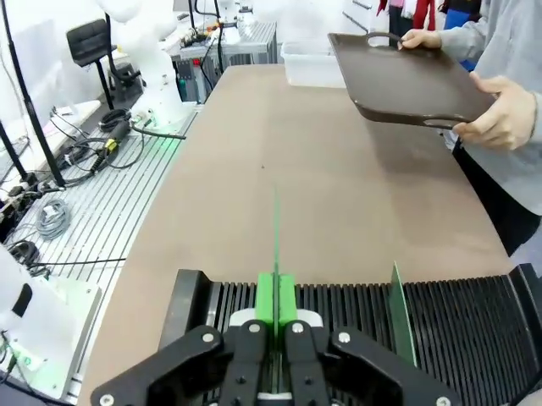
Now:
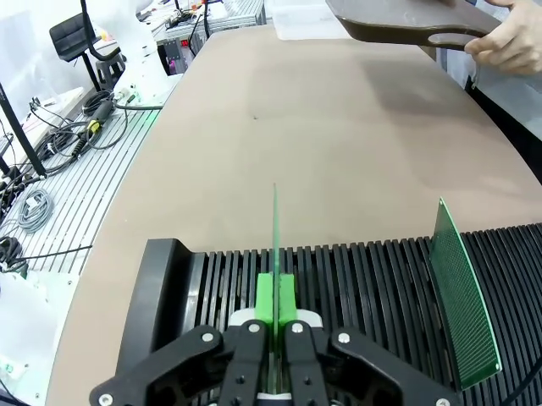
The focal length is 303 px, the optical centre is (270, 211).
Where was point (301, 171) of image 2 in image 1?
[298, 220]
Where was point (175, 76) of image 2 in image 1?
[189, 103]
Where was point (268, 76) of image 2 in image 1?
[277, 124]
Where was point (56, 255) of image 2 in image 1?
[74, 264]
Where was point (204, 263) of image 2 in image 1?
[220, 290]
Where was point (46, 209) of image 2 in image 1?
[64, 219]
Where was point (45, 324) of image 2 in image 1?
[65, 325]
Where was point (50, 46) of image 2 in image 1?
[65, 48]
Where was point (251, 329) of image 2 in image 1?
on the gripper
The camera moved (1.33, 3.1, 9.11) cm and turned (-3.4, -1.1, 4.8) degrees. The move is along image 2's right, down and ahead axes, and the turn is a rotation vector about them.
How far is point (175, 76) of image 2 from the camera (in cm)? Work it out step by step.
In image 1: (189, 103)
Lens distortion: too large to triangulate
Depth by eye ≈ 96.2 cm
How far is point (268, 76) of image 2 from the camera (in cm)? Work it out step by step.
In image 1: (277, 124)
Lens distortion: too large to triangulate
Depth by eye ≈ 56.8 cm
